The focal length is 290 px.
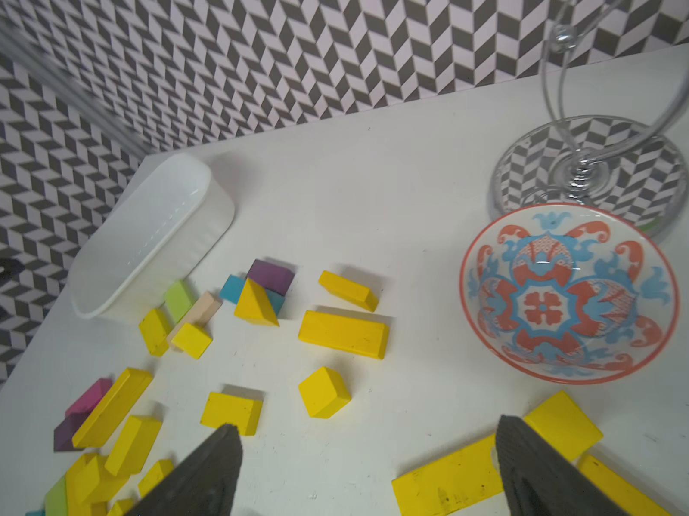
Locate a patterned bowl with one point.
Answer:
(569, 294)

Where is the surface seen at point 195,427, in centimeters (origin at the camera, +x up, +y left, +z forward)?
(-16.9, 15.8, 30.3)

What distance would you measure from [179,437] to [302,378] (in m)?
0.152

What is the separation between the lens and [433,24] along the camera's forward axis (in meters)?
0.349

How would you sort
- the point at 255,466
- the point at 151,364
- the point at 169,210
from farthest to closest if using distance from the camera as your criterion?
1. the point at 169,210
2. the point at 151,364
3. the point at 255,466

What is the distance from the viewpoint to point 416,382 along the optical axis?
249mm

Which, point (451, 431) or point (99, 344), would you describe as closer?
point (451, 431)

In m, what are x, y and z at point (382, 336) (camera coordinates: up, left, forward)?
(-0.067, -0.035, 0.263)

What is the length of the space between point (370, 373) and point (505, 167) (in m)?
0.227

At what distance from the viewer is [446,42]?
14.16 inches

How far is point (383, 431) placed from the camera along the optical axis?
0.790ft

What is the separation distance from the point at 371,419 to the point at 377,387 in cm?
2.5

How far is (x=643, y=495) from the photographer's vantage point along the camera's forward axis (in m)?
0.164

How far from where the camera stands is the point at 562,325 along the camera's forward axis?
8.69 inches

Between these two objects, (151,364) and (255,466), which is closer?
(255,466)

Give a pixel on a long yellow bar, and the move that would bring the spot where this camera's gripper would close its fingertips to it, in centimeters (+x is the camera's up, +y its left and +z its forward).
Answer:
[448,480], offset (-9.4, -6.8, 10.7)

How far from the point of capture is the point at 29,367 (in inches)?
18.06

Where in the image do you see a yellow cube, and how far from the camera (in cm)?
(324, 392), 24.7 cm

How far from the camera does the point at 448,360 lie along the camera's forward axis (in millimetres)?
248
